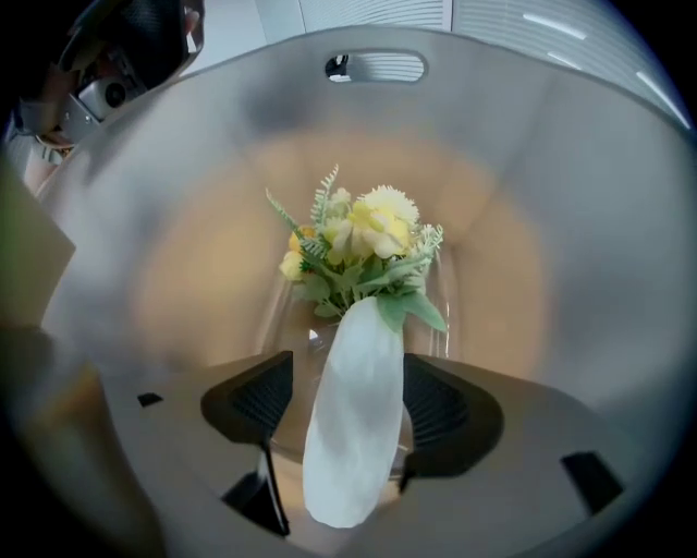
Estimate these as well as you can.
sensor-to-point at column 355, row 243 distance - 14.6 cm
the point at column 394, row 259 distance from viewpoint - 14.1 cm
range to the point at column 448, row 265 - 22.7 cm
